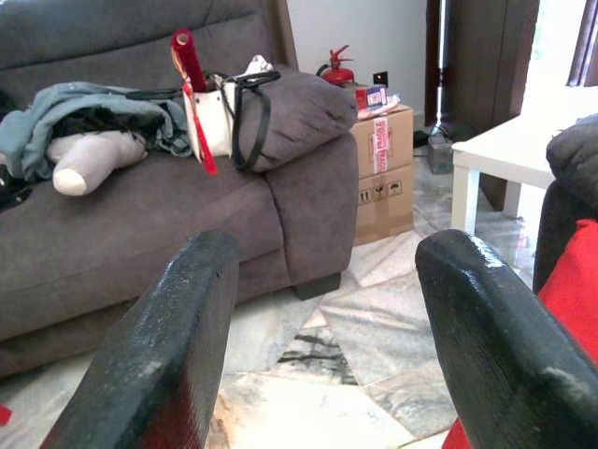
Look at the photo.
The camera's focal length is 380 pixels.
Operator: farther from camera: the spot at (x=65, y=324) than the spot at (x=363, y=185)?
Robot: no
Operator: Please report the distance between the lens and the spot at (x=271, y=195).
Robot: The camera is 85.8 centimetres from the spot at (x=271, y=195).
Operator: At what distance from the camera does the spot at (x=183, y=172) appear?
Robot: Depth: 86.1 centimetres.
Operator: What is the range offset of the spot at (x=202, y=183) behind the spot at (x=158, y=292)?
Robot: About 76.3 centimetres.
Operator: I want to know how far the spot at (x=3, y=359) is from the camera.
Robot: Roughly 85.2 centimetres.
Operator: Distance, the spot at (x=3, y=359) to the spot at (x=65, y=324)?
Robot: Estimated: 16.1 centimetres.
